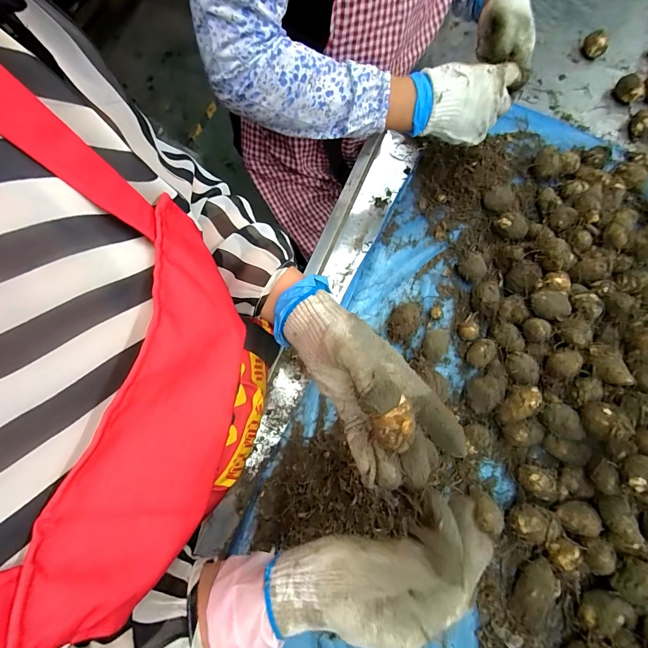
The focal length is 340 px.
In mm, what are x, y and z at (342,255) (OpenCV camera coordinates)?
(29, -108, 527)

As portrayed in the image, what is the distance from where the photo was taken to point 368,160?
0.556 metres

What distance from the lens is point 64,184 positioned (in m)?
0.164

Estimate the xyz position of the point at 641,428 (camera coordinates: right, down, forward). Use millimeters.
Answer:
(373, 121, 411)

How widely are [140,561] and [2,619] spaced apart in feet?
0.229

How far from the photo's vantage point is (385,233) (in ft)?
1.772

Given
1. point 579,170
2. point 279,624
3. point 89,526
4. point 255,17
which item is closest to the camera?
point 89,526

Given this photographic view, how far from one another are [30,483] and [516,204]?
0.654 m

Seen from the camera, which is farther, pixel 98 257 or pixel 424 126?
pixel 424 126

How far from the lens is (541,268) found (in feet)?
1.591

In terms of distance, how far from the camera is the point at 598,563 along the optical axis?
1.320 ft

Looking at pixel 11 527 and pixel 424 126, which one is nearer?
pixel 11 527

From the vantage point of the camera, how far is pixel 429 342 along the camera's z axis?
475 mm

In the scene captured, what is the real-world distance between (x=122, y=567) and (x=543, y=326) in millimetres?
501

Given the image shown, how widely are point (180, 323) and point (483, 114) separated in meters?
0.423

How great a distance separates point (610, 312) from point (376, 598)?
1.545 ft

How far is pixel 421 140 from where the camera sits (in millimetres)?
569

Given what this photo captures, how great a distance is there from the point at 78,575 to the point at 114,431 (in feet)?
0.215

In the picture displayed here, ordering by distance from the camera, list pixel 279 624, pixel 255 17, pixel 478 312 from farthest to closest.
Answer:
pixel 478 312 → pixel 255 17 → pixel 279 624

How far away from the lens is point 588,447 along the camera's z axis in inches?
17.21

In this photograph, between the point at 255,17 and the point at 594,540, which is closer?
the point at 255,17

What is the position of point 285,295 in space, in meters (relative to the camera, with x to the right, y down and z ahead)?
(-0.037, -0.028, 0.320)

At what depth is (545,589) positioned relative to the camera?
0.401 metres
